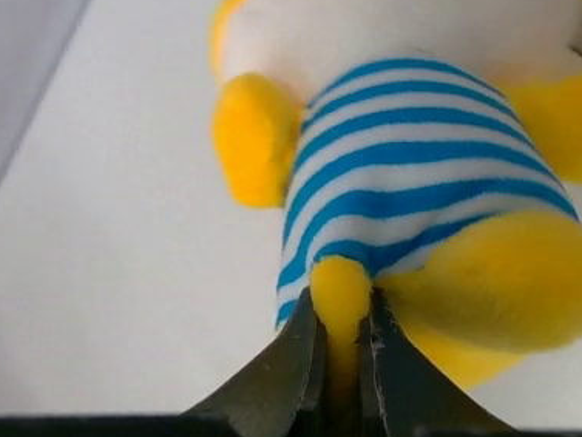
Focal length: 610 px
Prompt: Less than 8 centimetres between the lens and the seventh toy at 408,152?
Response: No

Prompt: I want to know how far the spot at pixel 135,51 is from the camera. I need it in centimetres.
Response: 42.1 centimetres

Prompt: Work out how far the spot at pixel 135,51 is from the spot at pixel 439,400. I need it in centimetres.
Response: 38.8 centimetres

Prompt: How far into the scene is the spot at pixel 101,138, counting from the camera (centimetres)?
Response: 44.3 centimetres

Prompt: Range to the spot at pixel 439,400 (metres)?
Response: 0.079 metres

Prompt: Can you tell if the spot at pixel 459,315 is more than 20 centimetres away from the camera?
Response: No

